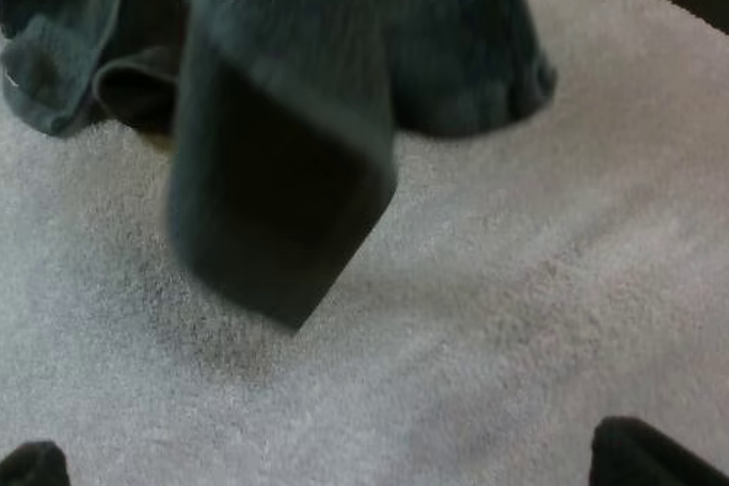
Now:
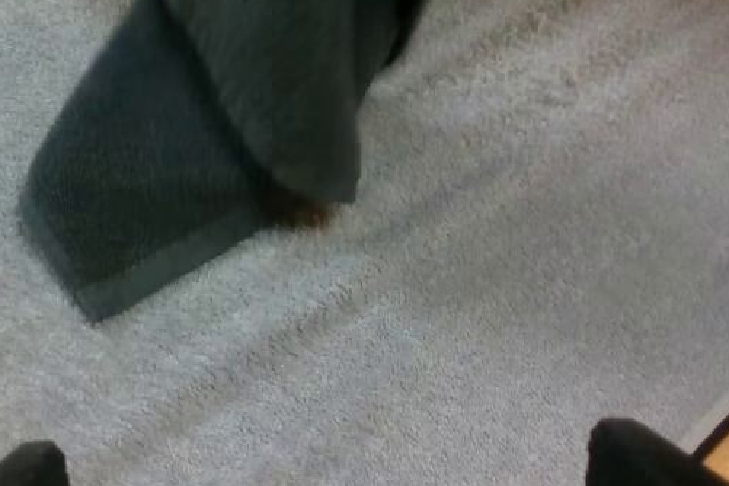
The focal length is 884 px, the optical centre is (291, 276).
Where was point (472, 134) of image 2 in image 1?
[508, 378]
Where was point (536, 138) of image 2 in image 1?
[569, 376]
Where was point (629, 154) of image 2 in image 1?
[661, 384]
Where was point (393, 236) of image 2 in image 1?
[445, 484]
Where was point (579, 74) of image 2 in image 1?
[602, 312]
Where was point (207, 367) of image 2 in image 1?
out of view
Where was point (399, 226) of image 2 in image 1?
[449, 473]
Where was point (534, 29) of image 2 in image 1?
[554, 274]
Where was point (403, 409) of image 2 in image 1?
out of view
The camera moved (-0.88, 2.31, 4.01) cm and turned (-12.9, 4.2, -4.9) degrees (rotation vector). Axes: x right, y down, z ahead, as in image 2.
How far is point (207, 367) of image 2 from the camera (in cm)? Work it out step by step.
In image 1: out of view, so can't triangulate
Depth ≈ 34.8 cm
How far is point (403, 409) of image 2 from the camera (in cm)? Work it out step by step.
In image 1: out of view, so can't triangulate
Depth ≈ 35.6 cm
